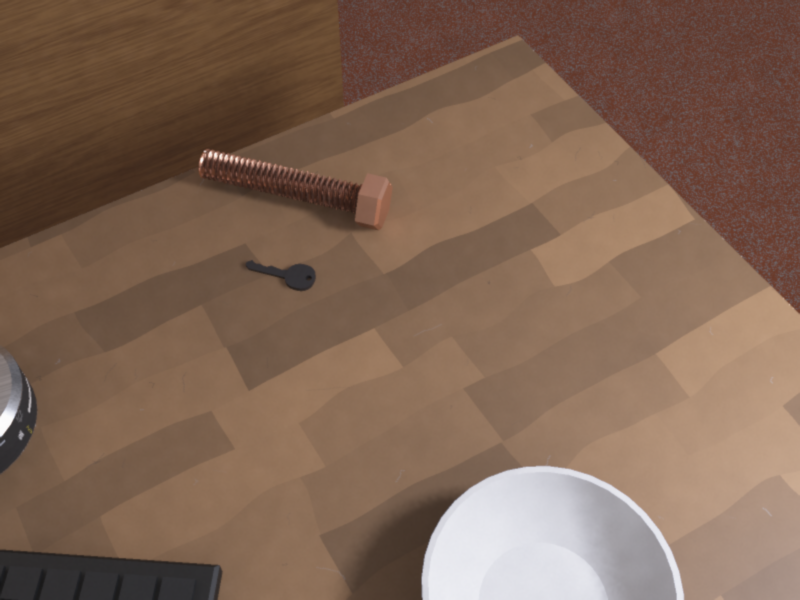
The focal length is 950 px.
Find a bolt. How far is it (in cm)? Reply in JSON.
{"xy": [302, 186], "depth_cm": 59.9}
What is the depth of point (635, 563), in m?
0.467
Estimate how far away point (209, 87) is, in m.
1.027
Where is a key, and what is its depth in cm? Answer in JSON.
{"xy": [290, 275], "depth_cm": 58.3}
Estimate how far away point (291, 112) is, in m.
1.122
